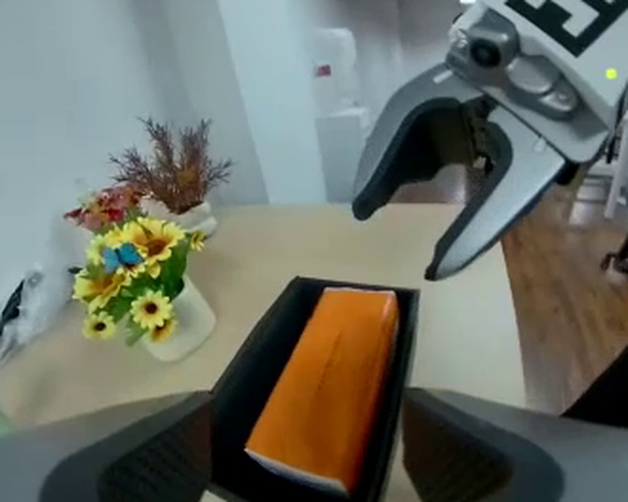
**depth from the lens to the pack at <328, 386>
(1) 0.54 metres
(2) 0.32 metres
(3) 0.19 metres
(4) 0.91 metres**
(3)

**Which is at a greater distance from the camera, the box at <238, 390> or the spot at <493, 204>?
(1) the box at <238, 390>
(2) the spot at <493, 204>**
(1)

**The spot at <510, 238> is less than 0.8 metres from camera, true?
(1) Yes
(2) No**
(2)

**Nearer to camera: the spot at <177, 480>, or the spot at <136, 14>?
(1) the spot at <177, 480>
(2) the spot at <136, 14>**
(1)

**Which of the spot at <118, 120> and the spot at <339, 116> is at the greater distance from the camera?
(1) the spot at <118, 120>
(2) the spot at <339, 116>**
(2)

